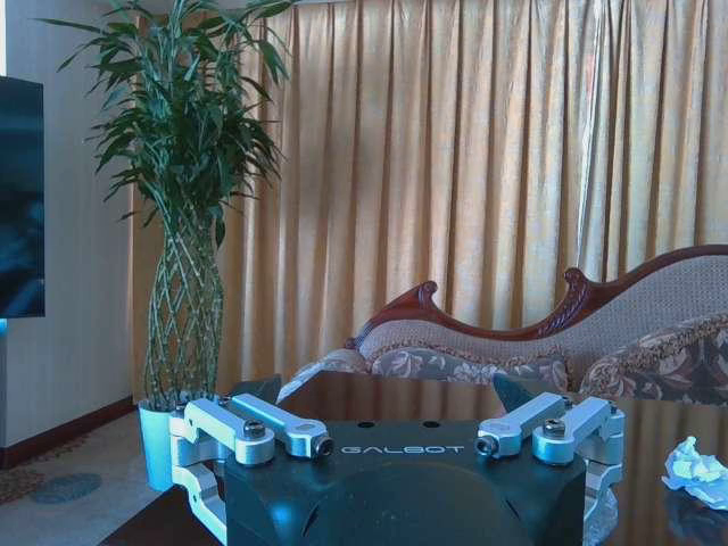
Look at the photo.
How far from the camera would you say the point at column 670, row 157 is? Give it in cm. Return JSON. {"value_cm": 213}
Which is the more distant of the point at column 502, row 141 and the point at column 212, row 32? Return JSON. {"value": "point at column 502, row 141"}
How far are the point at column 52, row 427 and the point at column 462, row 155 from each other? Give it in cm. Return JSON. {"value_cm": 243}
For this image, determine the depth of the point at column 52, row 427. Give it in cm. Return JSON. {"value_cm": 215}
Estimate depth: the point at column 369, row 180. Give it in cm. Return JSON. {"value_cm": 238}
